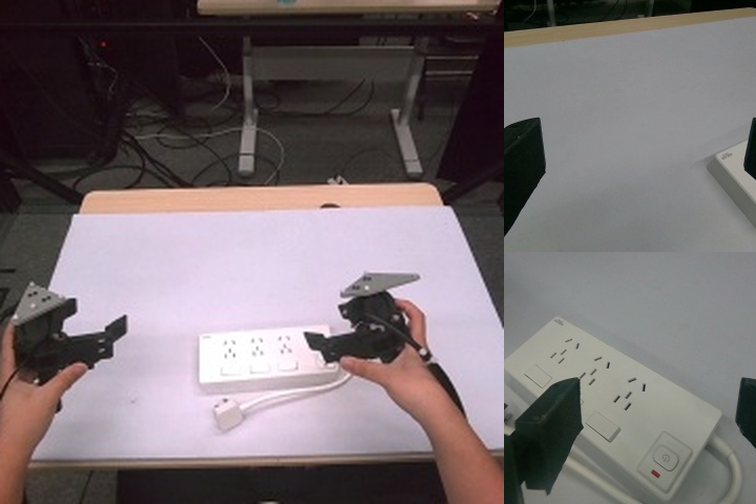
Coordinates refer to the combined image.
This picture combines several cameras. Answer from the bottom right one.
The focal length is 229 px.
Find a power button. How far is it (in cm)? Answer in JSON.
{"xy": [665, 457], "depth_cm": 17.5}
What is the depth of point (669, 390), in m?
0.206
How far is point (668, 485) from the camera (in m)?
0.165
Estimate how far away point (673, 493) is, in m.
0.163
